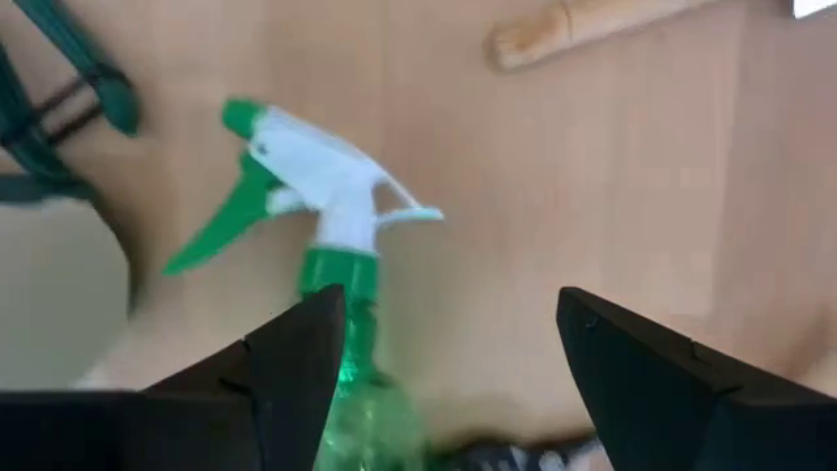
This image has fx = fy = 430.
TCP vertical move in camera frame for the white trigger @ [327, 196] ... up
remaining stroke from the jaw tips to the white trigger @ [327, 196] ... 0.05 metres
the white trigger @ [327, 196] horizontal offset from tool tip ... left 0.04 metres
